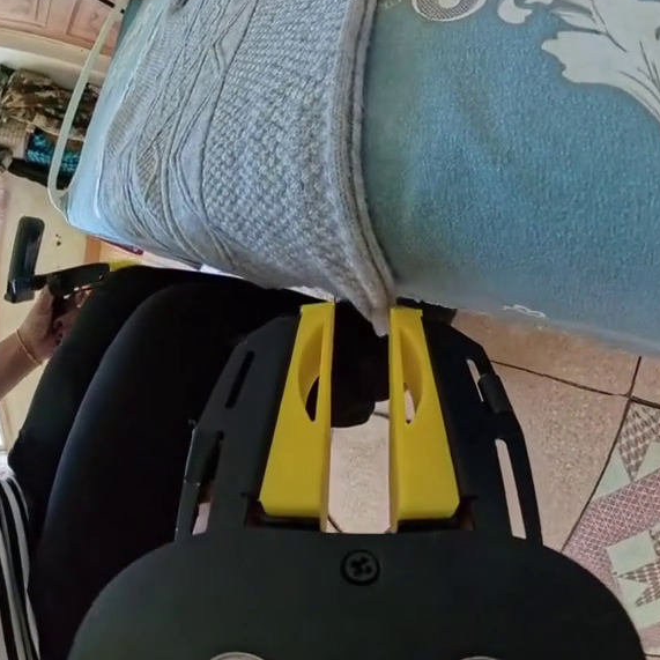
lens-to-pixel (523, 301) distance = 12.1 cm.
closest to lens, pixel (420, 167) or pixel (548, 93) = Pixel (548, 93).
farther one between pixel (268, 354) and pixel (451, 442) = Pixel (268, 354).
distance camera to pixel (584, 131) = 6.6 cm.
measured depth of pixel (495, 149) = 8.7 cm.
